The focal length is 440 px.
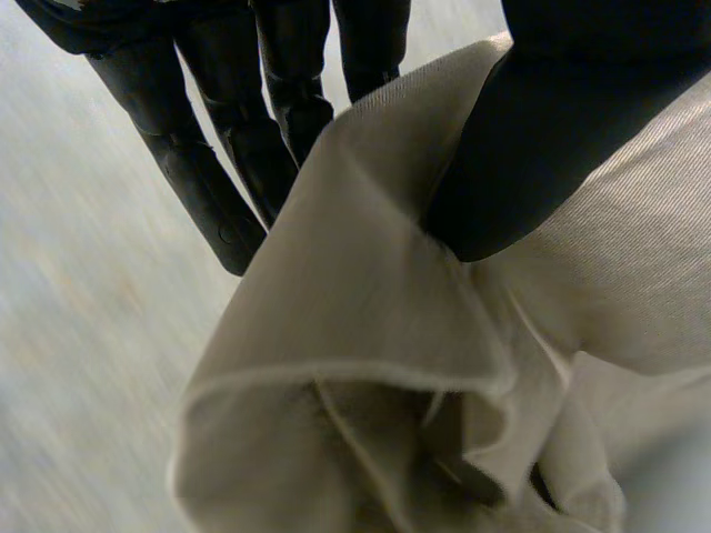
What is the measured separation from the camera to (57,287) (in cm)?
57.5

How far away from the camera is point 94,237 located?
0.586 m

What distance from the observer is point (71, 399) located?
1.912ft

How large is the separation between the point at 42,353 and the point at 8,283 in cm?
10.0

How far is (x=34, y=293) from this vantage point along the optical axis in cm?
56.7

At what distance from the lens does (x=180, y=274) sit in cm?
63.1

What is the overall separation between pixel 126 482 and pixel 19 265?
1.071 feet

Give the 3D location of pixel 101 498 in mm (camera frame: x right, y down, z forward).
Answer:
(-350, 313, 593)

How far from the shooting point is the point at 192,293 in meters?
0.638

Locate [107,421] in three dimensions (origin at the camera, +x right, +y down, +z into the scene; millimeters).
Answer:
(-344, 209, 597)

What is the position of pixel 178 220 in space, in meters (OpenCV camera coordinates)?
(-0.254, -0.071, 0.620)

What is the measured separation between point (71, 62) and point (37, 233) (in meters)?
0.228

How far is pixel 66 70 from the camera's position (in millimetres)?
559

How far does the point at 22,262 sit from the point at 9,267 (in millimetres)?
15

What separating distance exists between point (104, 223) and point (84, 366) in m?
0.197

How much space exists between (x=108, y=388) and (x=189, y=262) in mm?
204

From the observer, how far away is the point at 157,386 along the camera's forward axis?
61.9 cm

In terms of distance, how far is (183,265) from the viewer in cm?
63.3
